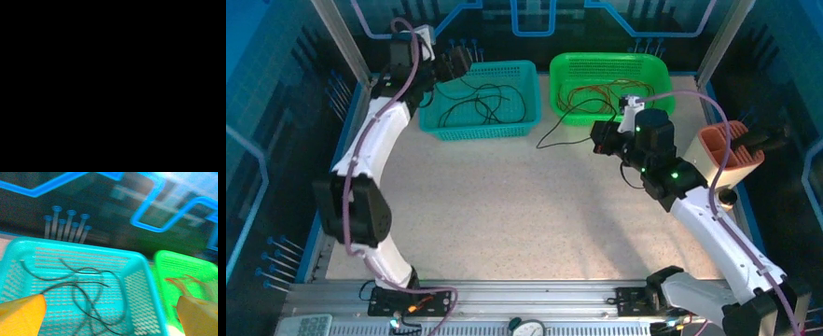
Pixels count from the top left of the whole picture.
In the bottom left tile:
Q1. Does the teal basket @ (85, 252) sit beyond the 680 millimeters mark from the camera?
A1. no

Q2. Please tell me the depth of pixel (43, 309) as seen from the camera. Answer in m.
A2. 0.091 meters

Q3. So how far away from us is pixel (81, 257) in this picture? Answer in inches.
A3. 13.9 inches

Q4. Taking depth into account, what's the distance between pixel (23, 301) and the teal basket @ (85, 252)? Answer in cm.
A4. 26.5 centimeters

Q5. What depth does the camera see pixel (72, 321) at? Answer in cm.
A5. 32.8 centimeters

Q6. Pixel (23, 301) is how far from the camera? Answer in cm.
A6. 7.9 centimeters

